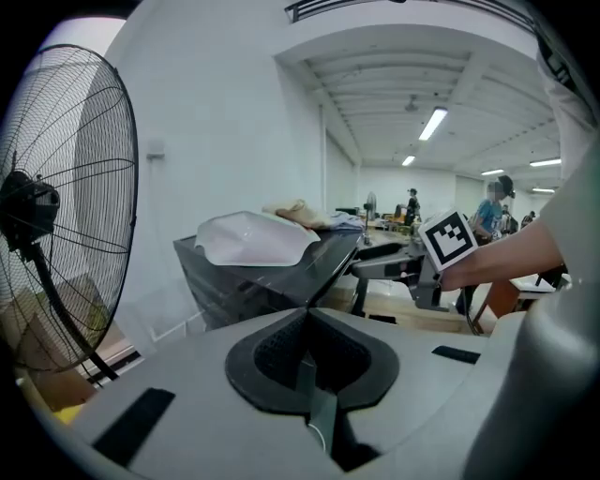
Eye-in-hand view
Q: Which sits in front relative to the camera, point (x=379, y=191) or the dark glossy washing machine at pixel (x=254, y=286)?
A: dark glossy washing machine at pixel (x=254, y=286)
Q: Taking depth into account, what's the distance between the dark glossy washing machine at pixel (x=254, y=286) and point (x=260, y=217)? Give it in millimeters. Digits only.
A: 100
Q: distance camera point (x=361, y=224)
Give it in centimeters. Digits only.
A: 44.7
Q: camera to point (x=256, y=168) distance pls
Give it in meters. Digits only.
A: 0.961
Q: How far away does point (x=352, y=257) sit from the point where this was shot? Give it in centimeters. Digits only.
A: 27.4
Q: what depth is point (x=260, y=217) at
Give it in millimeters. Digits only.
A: 208
